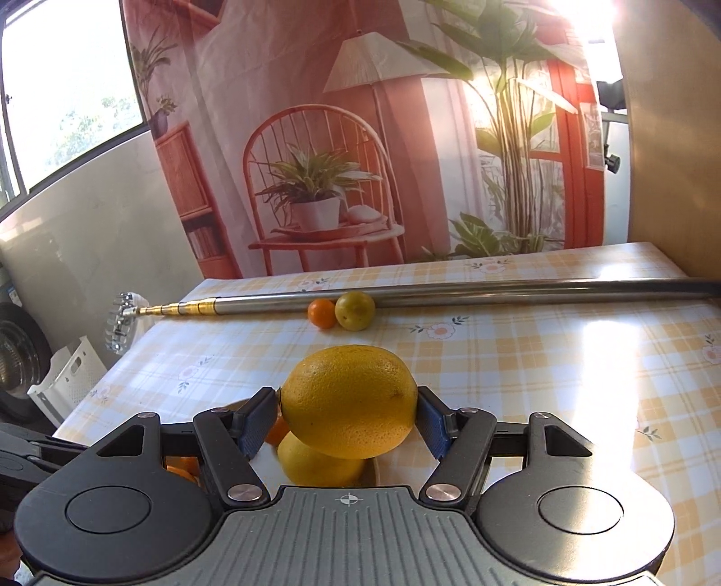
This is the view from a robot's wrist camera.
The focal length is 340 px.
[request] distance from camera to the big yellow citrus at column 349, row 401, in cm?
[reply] 12.0
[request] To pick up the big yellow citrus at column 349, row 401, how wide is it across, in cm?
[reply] 5.3
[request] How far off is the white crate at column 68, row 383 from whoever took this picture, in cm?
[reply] 86.4
